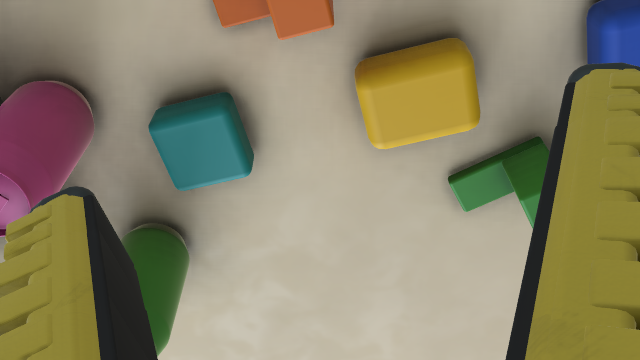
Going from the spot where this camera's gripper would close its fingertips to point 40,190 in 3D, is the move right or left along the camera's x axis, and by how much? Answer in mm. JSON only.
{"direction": "left", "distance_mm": 127}

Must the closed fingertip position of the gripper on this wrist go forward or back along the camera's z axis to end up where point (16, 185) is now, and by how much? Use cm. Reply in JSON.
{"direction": "forward", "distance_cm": 12.1}

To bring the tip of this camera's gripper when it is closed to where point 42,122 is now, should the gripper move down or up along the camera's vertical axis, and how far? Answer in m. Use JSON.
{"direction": "up", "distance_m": 0.028}

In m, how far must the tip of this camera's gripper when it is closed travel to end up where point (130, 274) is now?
0.05

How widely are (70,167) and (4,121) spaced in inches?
1.46

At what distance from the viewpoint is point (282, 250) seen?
39.6 cm

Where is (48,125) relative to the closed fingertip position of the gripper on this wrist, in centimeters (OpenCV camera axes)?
(-13.2, -2.6, 14.8)

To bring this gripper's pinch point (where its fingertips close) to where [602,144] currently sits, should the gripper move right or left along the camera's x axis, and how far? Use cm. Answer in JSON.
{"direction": "right", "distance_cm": 4.5}

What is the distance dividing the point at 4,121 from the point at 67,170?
0.04 meters

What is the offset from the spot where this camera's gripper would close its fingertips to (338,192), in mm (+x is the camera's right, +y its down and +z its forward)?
(9, 7, 229)

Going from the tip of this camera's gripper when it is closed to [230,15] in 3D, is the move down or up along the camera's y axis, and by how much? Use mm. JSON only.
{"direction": "up", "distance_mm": 82}

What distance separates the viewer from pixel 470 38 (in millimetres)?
318

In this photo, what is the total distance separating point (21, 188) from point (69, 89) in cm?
7.9

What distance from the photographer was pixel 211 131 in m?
0.32

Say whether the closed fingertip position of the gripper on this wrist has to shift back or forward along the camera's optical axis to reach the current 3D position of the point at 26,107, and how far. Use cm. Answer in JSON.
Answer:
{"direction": "forward", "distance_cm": 15.0}

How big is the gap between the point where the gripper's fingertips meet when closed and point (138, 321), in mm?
52

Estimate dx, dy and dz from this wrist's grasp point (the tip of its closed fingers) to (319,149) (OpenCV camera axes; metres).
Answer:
(-0.002, -0.018, 0.212)

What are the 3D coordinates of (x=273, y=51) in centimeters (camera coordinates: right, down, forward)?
(-2.5, -6.8, 32.2)

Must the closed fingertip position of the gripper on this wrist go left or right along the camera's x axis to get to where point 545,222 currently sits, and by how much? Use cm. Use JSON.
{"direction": "right", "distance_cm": 3.2}

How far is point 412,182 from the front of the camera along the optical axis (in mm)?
367
